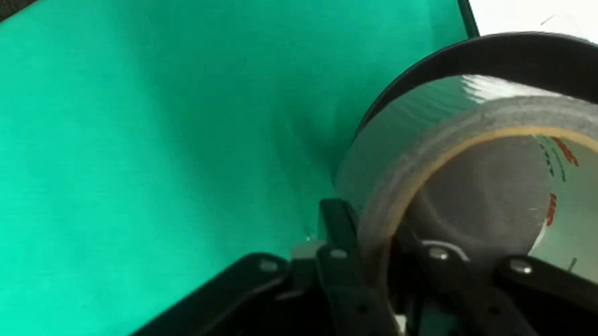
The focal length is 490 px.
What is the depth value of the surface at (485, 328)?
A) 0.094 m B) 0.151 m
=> A)
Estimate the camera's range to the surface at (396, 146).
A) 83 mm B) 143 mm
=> B)
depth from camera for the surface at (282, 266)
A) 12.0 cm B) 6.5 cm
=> A)
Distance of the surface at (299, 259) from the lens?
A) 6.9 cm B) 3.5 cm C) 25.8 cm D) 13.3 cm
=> D)
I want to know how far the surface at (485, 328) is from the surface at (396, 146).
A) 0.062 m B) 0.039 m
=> A)
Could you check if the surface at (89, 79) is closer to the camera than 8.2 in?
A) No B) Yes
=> A)
